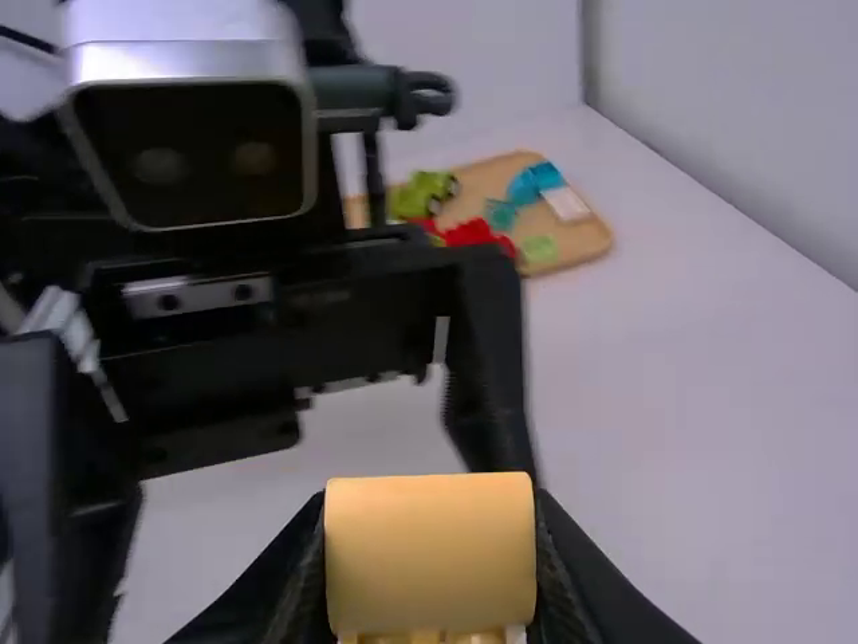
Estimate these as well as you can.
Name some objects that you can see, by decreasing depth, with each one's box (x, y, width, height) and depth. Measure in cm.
1. green toy: [390, 170, 70, 50], 63.7 cm
2. blue toy: [507, 161, 59, 47], 61.4 cm
3. wooden tray: [345, 150, 268, 126], 54.8 cm

